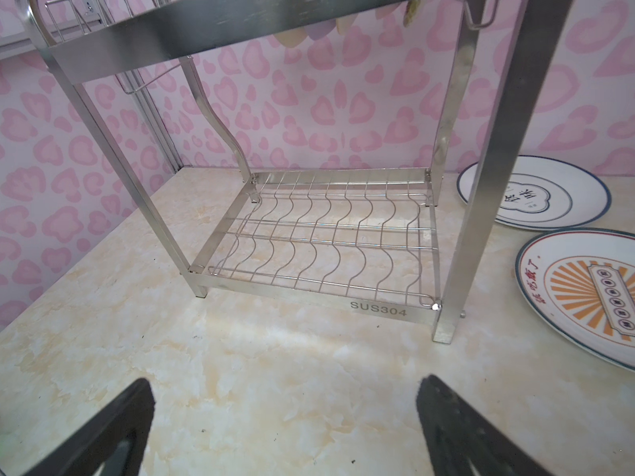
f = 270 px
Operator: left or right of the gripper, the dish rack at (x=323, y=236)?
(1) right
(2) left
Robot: 1
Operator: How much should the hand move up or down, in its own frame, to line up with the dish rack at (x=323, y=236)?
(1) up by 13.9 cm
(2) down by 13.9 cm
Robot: 2
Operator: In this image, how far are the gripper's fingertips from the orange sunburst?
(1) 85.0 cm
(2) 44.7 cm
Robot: 2
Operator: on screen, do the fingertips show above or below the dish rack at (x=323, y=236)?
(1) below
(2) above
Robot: 1
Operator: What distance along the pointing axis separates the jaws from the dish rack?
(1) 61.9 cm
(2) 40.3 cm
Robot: 2
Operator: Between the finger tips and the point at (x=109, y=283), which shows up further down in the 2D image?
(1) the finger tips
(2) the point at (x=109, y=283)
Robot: 1
